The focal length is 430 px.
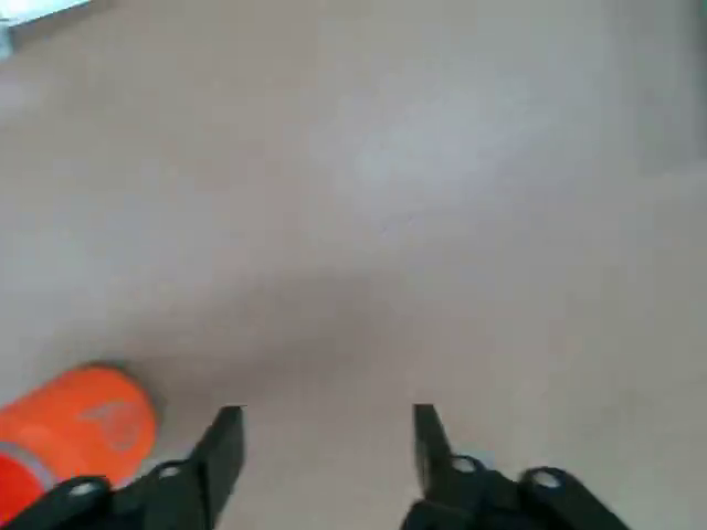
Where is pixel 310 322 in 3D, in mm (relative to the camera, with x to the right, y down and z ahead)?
(-65, 83, 634)

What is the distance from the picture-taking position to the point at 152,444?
2.127 ft

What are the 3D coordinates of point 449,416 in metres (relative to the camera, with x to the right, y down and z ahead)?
(0.143, 0.229, 0.650)

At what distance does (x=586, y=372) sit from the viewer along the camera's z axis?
2.088 feet

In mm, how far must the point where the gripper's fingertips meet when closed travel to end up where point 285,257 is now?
480

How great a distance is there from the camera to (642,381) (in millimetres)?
636

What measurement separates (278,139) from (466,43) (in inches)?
11.36

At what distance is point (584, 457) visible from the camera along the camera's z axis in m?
0.65

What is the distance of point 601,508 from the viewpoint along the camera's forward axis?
8.7cm

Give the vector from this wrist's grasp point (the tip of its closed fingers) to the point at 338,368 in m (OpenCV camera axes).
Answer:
(-0.016, 0.098, 0.487)

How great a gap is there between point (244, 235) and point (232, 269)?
5.4cm

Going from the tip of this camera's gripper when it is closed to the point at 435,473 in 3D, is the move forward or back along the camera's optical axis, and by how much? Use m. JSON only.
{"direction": "back", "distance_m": 0.049}

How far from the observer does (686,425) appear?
643 millimetres

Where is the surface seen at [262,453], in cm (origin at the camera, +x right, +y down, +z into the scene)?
(-14.4, 29.0, 66.2)

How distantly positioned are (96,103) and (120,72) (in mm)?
56

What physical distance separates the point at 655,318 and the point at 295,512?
24.60 inches

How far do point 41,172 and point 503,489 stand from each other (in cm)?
72.8

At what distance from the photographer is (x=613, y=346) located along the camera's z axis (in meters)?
0.63

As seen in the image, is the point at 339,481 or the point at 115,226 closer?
the point at 115,226

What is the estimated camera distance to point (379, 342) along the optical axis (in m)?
0.64

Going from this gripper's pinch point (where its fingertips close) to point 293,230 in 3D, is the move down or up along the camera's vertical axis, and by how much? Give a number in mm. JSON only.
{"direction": "up", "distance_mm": 107}

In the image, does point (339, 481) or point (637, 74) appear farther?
point (339, 481)

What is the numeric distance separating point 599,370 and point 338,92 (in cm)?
55.7

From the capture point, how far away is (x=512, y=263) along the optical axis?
2.027 feet

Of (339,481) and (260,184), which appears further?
(339,481)
